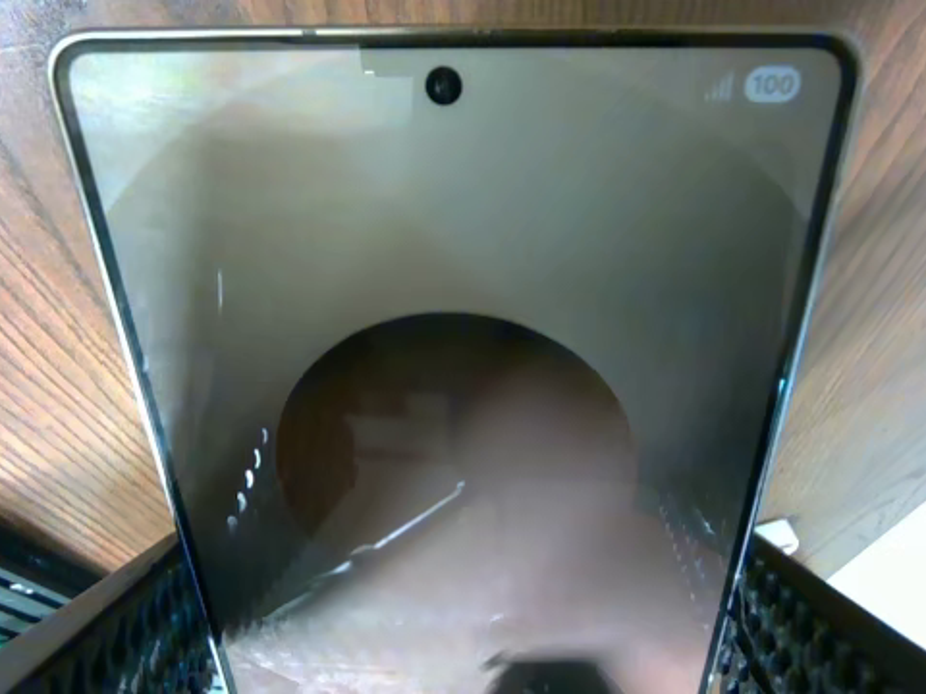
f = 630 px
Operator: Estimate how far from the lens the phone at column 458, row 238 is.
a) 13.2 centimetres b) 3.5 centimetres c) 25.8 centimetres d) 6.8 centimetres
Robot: d) 6.8 centimetres
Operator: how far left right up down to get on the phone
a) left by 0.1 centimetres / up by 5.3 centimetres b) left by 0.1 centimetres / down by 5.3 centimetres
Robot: a) left by 0.1 centimetres / up by 5.3 centimetres
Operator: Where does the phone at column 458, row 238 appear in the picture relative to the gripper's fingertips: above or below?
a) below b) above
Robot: b) above
